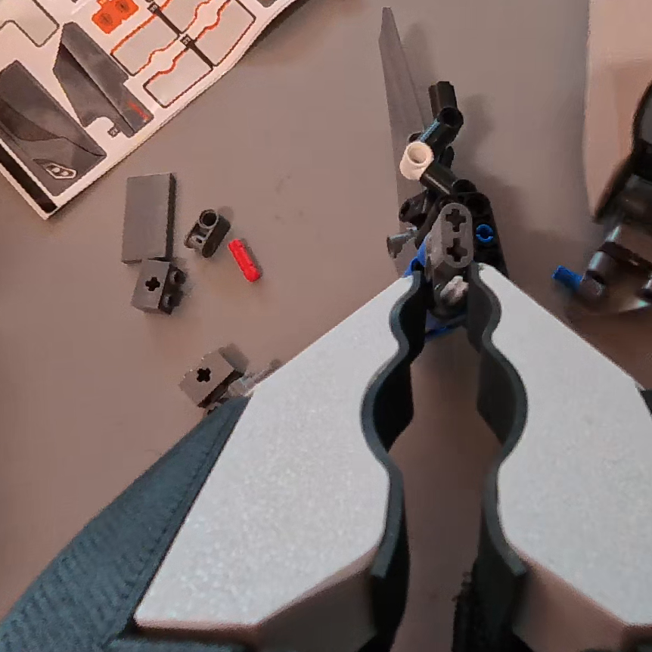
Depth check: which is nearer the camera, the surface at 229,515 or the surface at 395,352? The closer one is the surface at 229,515.
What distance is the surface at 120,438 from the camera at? 212 mm, roughly.
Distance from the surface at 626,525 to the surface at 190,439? ~60 mm
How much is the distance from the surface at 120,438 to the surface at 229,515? ~144 mm
